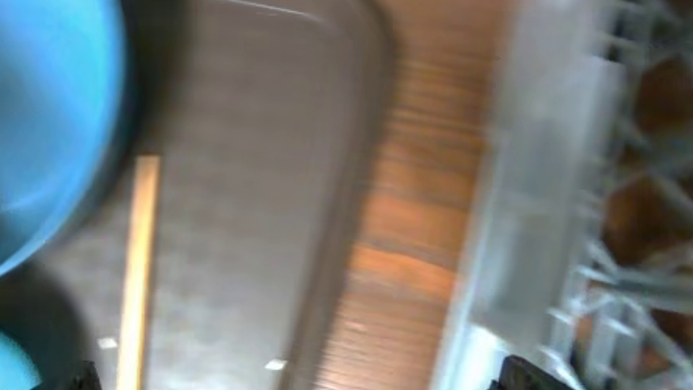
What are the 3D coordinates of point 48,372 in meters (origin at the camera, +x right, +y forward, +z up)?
(-0.154, 0.240, -0.091)

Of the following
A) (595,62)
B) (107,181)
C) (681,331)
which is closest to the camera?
(595,62)

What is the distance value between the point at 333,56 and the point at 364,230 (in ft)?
0.28

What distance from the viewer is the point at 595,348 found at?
8.51 inches

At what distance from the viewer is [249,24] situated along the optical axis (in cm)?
25.4

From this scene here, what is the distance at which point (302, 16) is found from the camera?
0.828 ft

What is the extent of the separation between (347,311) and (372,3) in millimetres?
150

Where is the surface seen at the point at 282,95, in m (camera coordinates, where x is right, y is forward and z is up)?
(-0.032, 0.249, 0.049)

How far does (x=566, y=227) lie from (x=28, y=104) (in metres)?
0.26

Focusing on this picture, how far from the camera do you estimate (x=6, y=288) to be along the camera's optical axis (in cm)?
24.6

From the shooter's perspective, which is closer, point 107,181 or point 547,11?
point 547,11

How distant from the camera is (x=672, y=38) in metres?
0.22

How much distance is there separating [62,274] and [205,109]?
114 mm

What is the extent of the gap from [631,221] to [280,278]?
0.518 feet

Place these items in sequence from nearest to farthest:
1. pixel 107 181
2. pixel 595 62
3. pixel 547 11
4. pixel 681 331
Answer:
1. pixel 595 62
2. pixel 547 11
3. pixel 681 331
4. pixel 107 181

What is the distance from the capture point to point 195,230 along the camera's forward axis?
0.801 feet

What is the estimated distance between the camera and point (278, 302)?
9.38 inches

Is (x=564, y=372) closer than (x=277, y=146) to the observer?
Yes

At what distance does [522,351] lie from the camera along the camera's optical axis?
0.14 meters

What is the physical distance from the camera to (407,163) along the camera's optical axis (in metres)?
0.24

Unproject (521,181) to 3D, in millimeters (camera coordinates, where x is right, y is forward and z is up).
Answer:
(56, 171, 4)

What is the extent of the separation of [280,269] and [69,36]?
6.63 inches

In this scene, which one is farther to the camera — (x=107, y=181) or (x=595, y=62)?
(x=107, y=181)
